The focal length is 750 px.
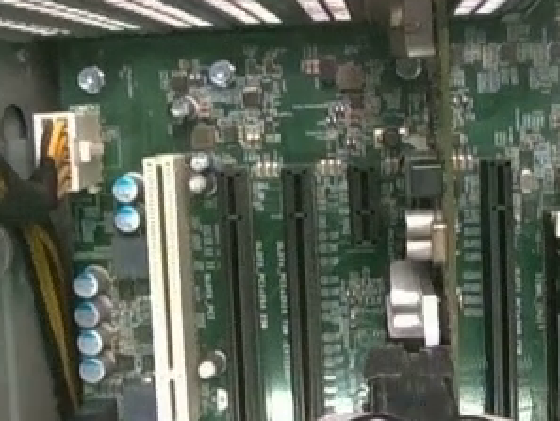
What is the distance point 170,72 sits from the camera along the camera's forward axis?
0.771 ft

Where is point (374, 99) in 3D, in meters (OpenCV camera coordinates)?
(0.029, -0.035, 0.227)

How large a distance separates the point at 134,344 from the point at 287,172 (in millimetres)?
75

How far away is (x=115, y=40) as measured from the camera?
0.236 m

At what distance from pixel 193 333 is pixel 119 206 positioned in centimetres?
4.6

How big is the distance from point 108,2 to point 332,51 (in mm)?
83

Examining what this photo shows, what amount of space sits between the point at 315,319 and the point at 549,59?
0.109m

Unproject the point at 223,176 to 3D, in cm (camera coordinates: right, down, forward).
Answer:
(-1.7, -1.1, 23.2)

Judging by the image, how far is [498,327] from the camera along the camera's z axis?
23.0 cm

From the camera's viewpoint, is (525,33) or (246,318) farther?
(246,318)

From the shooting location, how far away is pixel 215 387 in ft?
0.806

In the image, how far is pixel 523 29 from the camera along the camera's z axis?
0.218 metres

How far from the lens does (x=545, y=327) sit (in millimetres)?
230

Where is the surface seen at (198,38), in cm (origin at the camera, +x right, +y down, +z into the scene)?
(-2.5, -5.4, 23.2)

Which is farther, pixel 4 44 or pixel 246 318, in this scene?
pixel 246 318

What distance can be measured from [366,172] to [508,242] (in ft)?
0.161

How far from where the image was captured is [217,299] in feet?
0.794

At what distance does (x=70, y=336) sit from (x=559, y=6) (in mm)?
184

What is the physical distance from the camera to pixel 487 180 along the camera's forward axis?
22.3 centimetres

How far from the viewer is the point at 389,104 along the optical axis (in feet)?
0.745

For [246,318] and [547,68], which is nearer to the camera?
[547,68]
